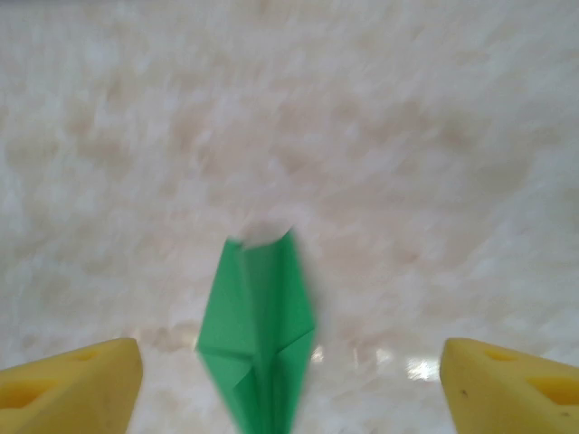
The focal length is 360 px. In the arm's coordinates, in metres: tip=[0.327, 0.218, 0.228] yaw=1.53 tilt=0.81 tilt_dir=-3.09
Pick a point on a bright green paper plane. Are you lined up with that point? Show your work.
Bright green paper plane: pixel (254, 344)
Spot straight below the gripper: (316, 354)
Gap right in the picture ≈ -0.052 m
Gap up in the picture ≈ 0.009 m
Picture right, in the arm's axes = (cos(yaw), sin(yaw)) = (cos(1.53), sin(1.53)) = (0.041, 0.999)
Picture up, in the arm's axes = (-sin(yaw), cos(yaw)) = (-0.999, 0.041)
Move = gap right * picture right + gap up * picture up = -0.052 * (0.041, 0.999) + 0.009 * (-0.999, 0.041) = (-0.011, -0.052) m
New position = tip + move = (0.327, 0.218) + (-0.011, -0.052) = (0.316, 0.166) m
Distance to move = sqrt((-0.011)^2 + (-0.052)^2) = 0.053 m
Lined up (within 0.02 m)? 0.053 >= 0.02, so no
